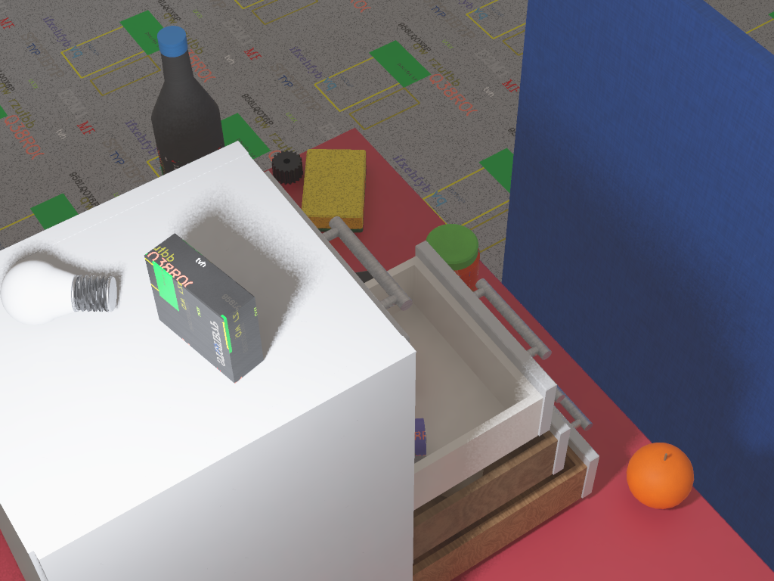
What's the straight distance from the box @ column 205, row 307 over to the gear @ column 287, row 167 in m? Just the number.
0.82

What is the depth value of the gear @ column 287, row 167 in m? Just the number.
1.66

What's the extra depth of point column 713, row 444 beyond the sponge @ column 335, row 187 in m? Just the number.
0.28

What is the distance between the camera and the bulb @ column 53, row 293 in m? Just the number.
0.91

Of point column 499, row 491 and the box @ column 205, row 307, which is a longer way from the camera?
point column 499, row 491

